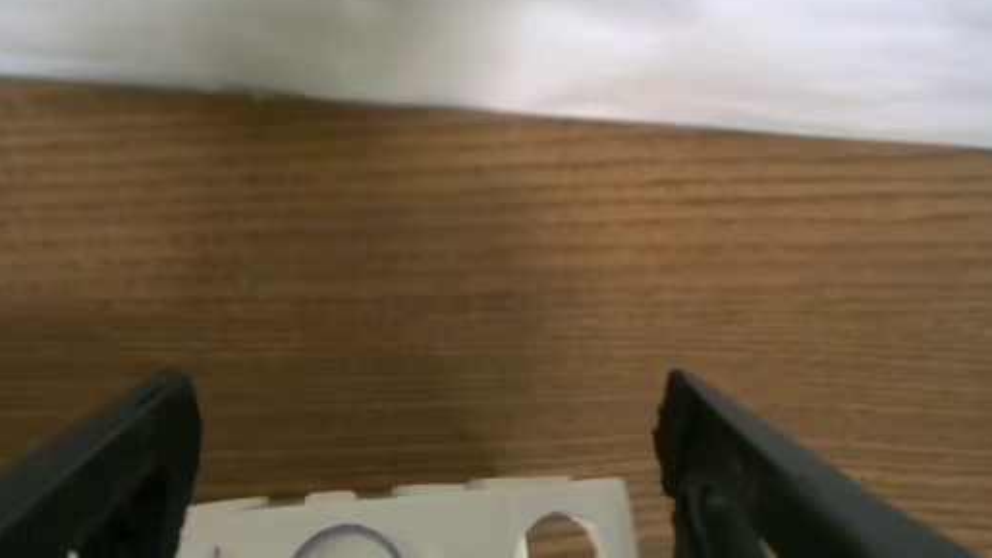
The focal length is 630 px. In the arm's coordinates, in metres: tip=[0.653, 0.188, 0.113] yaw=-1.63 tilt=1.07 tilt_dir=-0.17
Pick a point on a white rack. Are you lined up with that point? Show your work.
White rack: at (412, 516)
Where the gripper would land if lowered straight down: (384, 465)
Error right in the image ~ 0.001 m
Error up in the image ~ -0.016 m
Image right, in the arm's axes = (cos(yaw), sin(yaw)) = (cos(-1.63), sin(-1.63)) = (-0.059, -0.998)
Image up, in the arm's axes = (-sin(yaw), cos(yaw)) = (0.998, -0.059)
Move = error right * image right + error up * image up = 0.001 * (-0.059, -0.998) + (-0.016) * (0.998, -0.059) = (-0.016, 0.000) m
New position = tip + move = (0.653, 0.188) + (-0.016, 0.000) = (0.637, 0.188) m
Length of the move = sqrt((-0.016)**2 + 0.000**2) = 0.016 m
Lined up (within 0.02 m)? 0.016 < 0.02, so yes
